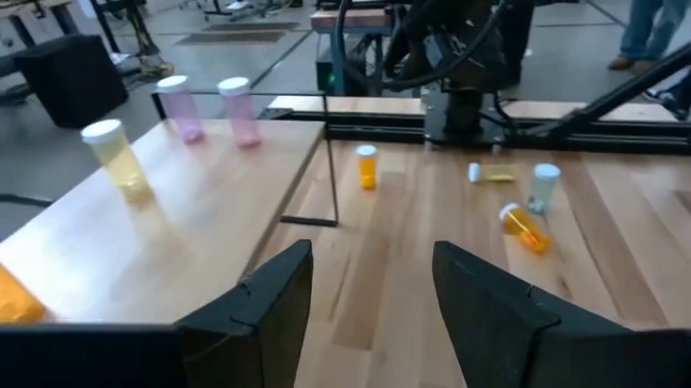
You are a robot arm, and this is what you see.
- Right or left: which way to slide the gripper toward the pale yellow bottle at (104, 134)?
- Left.
- Does the end effector have to travel left to line up with the orange bottle at (23, 310)? True or false?
- True.
- From the tips of the fingers, how far is it to the pink bottle at (233, 86)?
- 252mm.
